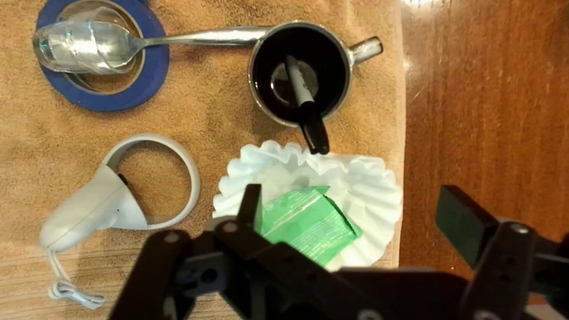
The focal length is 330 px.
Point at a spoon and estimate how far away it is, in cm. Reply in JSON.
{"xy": [205, 38], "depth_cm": 28.0}
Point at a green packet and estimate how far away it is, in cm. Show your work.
Pixel: (311, 222)
Edges: (281, 195), (331, 260)
Size in the image = √((331 - 281)² + (260 - 195)²) = 82 px
True size ≈ 7.6 cm
Distance = focal length · true size / size in the image = 330 · 7.6 / 82 = 30.6 cm
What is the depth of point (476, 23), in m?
0.31
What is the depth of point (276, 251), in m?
0.09
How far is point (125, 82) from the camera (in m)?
0.30
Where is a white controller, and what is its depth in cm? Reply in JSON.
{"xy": [106, 200], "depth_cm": 24.8}
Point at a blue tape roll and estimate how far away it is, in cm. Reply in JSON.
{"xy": [155, 67], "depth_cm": 28.9}
